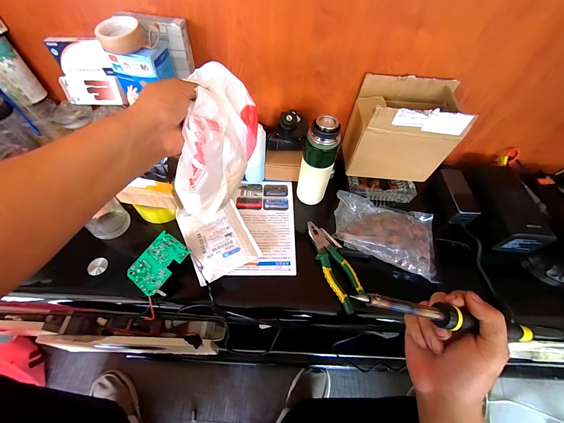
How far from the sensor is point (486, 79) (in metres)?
0.502

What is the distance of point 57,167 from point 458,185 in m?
0.718

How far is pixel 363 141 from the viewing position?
0.494 m

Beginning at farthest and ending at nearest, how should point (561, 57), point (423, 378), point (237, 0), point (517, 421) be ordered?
point (517, 421) > point (561, 57) > point (237, 0) > point (423, 378)

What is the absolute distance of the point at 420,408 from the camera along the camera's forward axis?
0.272 meters

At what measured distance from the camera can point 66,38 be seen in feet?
1.483

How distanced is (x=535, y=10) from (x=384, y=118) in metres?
0.277

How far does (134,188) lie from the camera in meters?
0.455

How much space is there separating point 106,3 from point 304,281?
2.366 feet

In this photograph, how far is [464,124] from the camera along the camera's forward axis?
44.6 centimetres

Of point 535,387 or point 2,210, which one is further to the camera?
point 535,387

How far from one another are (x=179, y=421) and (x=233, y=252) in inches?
21.27

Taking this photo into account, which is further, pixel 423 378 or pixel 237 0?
pixel 237 0

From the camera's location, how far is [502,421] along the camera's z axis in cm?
65.1

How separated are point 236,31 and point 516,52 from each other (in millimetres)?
516

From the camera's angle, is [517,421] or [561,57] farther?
[517,421]

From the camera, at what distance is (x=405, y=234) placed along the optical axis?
0.497 m

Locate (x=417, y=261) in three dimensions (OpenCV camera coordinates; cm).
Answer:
(27.2, 10.0, 49.2)

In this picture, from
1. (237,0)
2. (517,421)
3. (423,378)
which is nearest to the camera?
(423,378)

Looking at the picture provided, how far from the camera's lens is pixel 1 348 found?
0.638 m

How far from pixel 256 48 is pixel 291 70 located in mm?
81

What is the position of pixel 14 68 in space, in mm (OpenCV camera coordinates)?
(-506, -270, 465)

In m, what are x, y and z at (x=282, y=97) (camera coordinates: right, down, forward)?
(0.000, -0.253, 0.548)
